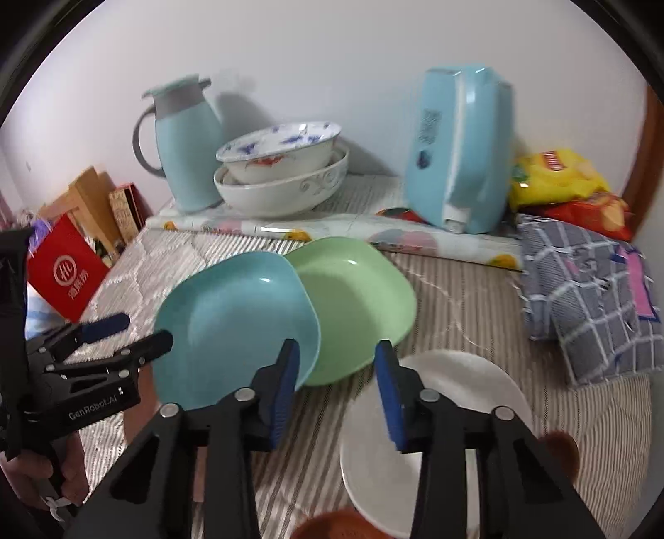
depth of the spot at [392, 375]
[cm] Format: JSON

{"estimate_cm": 8.9}

